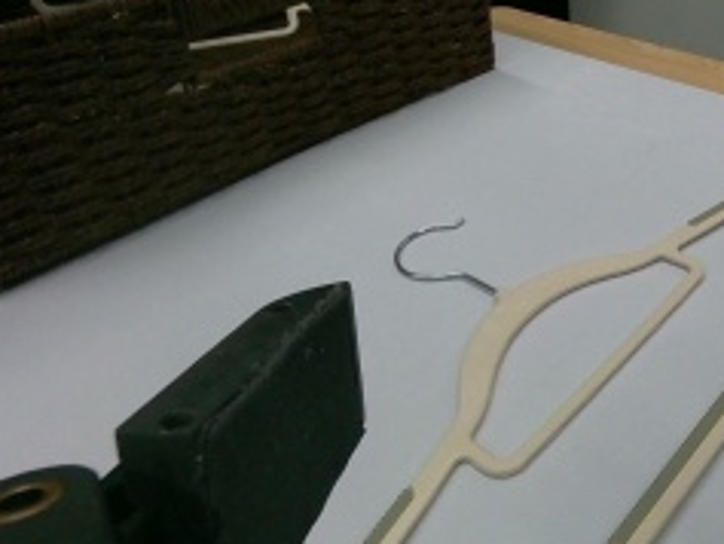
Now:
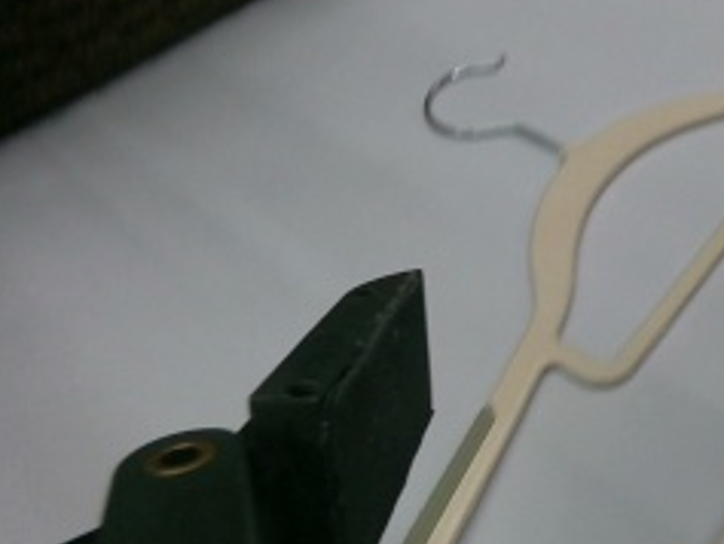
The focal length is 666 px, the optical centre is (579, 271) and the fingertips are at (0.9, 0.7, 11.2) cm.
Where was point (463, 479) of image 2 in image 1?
[381, 542]
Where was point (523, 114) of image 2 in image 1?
[471, 266]
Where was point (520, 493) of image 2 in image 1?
out of view
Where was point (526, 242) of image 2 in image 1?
[458, 364]
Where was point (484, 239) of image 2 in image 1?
[425, 361]
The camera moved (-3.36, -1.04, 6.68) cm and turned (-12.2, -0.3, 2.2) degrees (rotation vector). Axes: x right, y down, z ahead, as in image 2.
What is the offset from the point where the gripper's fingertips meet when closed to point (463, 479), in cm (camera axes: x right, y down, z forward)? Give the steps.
In image 1: (381, 542)
Lens distortion: small
Corrected for the turn = (381, 542) rotated by (12.2, 0.3, -2.2) degrees = (404, 394)
Parallax in y = 394 - 479 = -85 px
Pixels from centre = 394 - 271 = 123 px
Depth = (focal length · move down - pixels from centre · move ahead) / parallax = (666 · (-1.04) - 123 · 6.68) / (-85) = (-692.64 - 821.64) / (-85) = -1514.28 / (-85) = 17.8 cm
Right of the camera = (x - centre x) · depth / focal length = (463 - 579) · 17.8 / 666 = -3.1 cm
Down from the camera = (y - centre y) · depth / focal length = (479 - 271) · 17.8 / 666 = 5.6 cm
From the fingertips = (right, down, depth) - fingertips = (-3.1, 5.6, 17.8) - (0.9, 0.7, 11.2) = (-4.0, 4.9, 6.6) cm
Between the fingers? no
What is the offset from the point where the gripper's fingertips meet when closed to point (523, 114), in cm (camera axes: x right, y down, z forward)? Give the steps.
In image 1: (471, 266)
Lens distortion: small
Corrected for the turn = (471, 266) rotated by (12.2, 0.3, -2.2) degrees = (469, 126)
Parallax in x = 469 - 523 = -54 px
Pixels from centre = 469 - 579 = -110 px
Depth = (focal length · move right - pixels from centre · move ahead) / parallax = (666 · (-3.36) - (-110) · 6.68) / (-54) = (-2237.76 - (-734.8)) / (-54) = -1502.96 / (-54) = 27.8 cm
Right of the camera = (x - centre x) · depth / focal length = (523 - 579) · 27.8 / 666 = -2.3 cm
Down from the camera = (y - centre y) · depth / focal length = (114 - 271) · 27.8 / 666 = -6.6 cm
From the fingertips = (right, down, depth) - fingertips = (-2.3, -6.6, 27.8) - (0.9, 0.7, 11.2) = (-3.2, -7.3, 16.6) cm
Between the fingers? no
